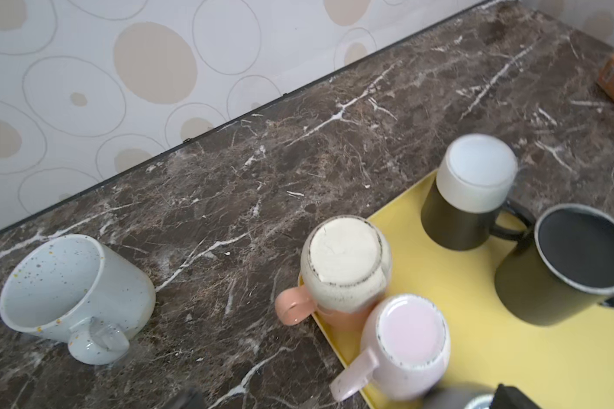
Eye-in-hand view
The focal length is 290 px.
Is the handle located at (x=98, y=342) lost if only the right half of the frame is kept?

yes

Consider two statements: the handle located at (x=98, y=342) is to the right of the peach mug located at (x=347, y=252), and the handle located at (x=98, y=342) is to the left of the peach mug located at (x=347, y=252). Which statement fails, the first claim or the second claim?

the first claim

